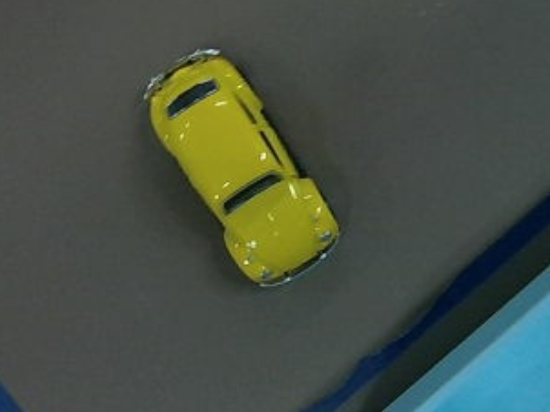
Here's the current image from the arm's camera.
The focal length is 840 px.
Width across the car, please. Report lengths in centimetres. Something like 4.1 cm.
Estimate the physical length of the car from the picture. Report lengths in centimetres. Looks like 10.8 cm.
